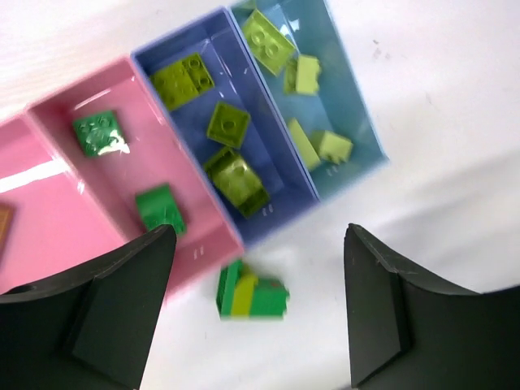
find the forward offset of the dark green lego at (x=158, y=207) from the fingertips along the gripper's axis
9.1 centimetres
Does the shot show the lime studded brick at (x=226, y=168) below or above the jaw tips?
above
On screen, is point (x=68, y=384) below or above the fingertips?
below
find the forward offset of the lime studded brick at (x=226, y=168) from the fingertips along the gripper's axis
11.0 centimetres
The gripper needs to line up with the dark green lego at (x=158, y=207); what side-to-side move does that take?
8.6 centimetres to the left
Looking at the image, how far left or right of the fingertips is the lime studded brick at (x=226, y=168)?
2.4 centimetres to the left
